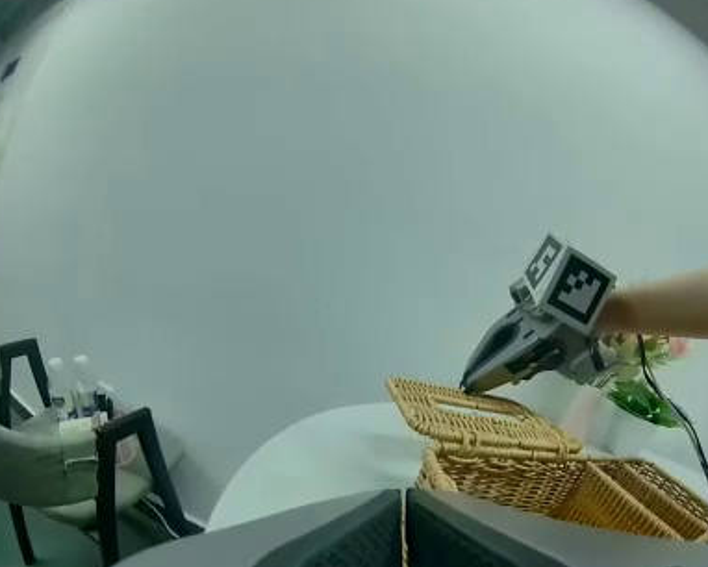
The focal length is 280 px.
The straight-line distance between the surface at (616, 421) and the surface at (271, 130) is 99.5 cm.
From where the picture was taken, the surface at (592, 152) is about 50.5 cm away.
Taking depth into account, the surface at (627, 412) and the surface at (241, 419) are 88.4 cm apart.
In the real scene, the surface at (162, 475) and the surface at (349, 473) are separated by 50.9 cm, point to point.
